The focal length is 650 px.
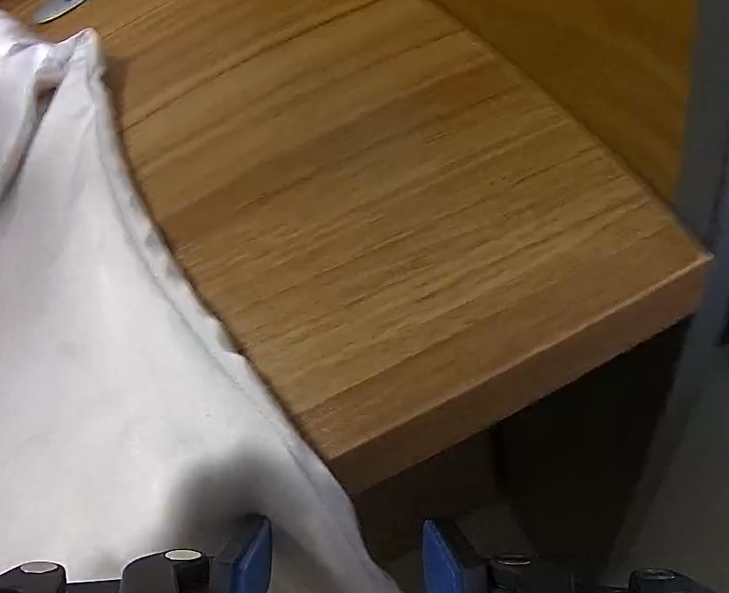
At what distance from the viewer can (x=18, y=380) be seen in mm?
201

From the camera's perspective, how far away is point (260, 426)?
0.513ft

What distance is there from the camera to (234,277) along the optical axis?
21.4cm

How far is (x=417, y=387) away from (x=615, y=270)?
0.066 m

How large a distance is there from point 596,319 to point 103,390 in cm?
14.2

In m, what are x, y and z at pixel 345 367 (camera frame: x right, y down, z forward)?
(-0.005, 0.020, 0.182)

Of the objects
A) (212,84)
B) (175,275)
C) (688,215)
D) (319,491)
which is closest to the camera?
(319,491)

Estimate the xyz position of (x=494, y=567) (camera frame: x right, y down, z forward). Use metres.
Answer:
(0.020, 0.040, 0.091)

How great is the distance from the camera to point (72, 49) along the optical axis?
0.335 m

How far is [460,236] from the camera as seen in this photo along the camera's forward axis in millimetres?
200

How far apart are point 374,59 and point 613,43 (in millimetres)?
123

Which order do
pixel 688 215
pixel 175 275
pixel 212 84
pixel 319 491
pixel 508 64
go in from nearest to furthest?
pixel 319 491 → pixel 688 215 → pixel 175 275 → pixel 508 64 → pixel 212 84

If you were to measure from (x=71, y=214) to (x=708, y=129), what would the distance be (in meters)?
0.229

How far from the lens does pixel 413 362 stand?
0.177m

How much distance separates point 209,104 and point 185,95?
20mm

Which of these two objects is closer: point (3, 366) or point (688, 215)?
point (688, 215)

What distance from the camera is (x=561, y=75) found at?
8.41 inches

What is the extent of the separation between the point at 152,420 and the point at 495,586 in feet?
0.362

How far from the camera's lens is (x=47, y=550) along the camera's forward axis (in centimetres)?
15.3

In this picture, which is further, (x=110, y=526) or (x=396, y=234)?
(x=396, y=234)

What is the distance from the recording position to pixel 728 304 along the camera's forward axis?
19.9 centimetres

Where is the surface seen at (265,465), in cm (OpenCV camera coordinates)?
(-2.4, 4.0, 15.0)

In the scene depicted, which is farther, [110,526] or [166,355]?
[166,355]
